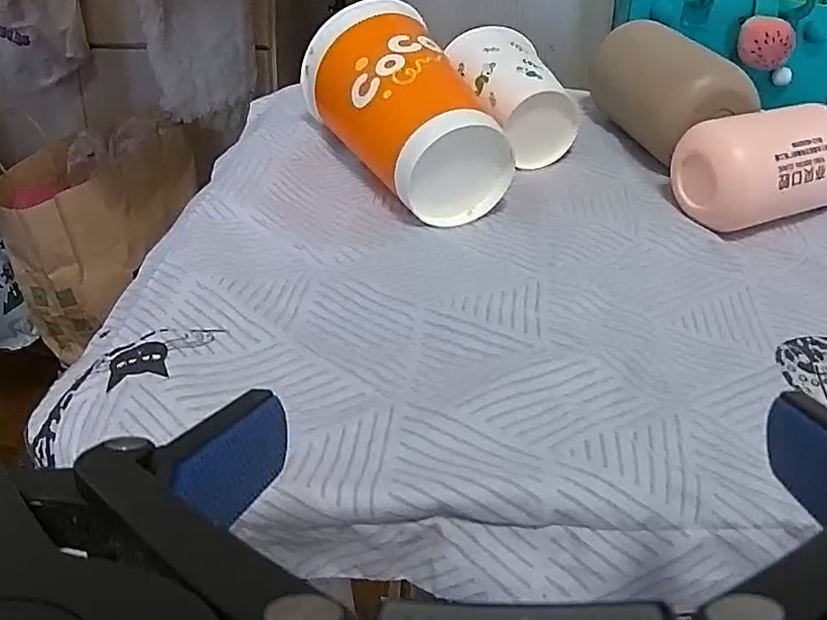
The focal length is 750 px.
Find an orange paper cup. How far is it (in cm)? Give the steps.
Position in the image: (397, 103)
Edges: (354, 156), (463, 76)
Apparent size = √((463 - 354)² + (156 - 76)²) = 135 px
Physical size ≈ 7.0 cm
Distance from the camera = focal length × physical size / apparent size = 750 × 7.0 / 135 = 38.9 cm
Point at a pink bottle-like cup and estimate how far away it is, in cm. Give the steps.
Position in the image: (766, 162)
Edges: (752, 113), (773, 221)
Apparent size = √((773 - 752)² + (221 - 113)²) = 110 px
Physical size ≈ 5.8 cm
Distance from the camera = focal length × physical size / apparent size = 750 × 5.8 / 110 = 39.5 cm
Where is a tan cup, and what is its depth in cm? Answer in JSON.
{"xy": [665, 91], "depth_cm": 42.1}
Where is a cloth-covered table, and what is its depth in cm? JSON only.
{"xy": [561, 326], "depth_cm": 30.6}
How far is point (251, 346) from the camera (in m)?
0.27
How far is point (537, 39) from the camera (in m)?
1.06
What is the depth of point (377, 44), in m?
0.40
